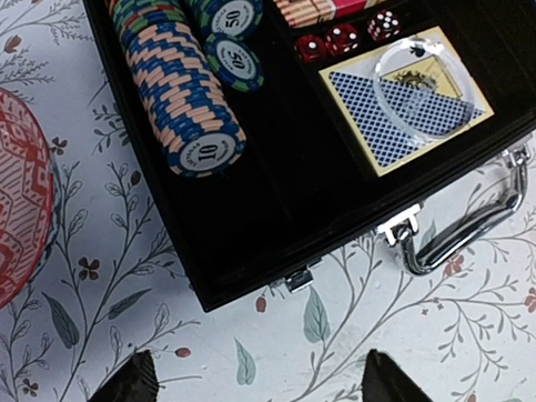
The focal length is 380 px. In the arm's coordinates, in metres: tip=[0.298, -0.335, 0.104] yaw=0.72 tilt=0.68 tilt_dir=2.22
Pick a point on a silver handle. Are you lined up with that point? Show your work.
Silver handle: pixel (423, 261)
Where the gripper would land if it went straight down: (249, 323)
Error right in the picture ≈ 0.097 m
Error up in the picture ≈ 0.030 m
Picture right, in the arm's axes = (cos(yaw), sin(yaw)) = (cos(0.72), sin(0.72)) = (0.752, 0.659)
Picture up, in the arm's axes = (-sin(yaw), cos(yaw)) = (-0.659, 0.752)
Move = error right · picture right + error up · picture up = 0.097 · (0.752, 0.659) + 0.030 · (-0.659, 0.752) = (0.053, 0.086) m
New position = tip + move = (0.298, -0.335) + (0.053, 0.086) = (0.351, -0.249) m
Distance to move = √(0.053² + 0.086²) = 0.101 m
Lined up (within 0.02 m)? 0.101 ≥ 0.02, so no
